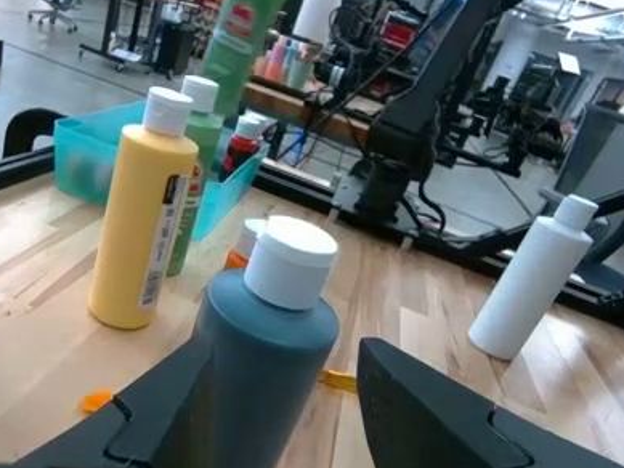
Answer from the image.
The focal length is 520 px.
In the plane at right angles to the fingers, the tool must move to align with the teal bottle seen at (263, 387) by 0.3 cm left and 3.7 cm down.
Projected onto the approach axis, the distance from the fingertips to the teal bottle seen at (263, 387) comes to 5.2 cm.
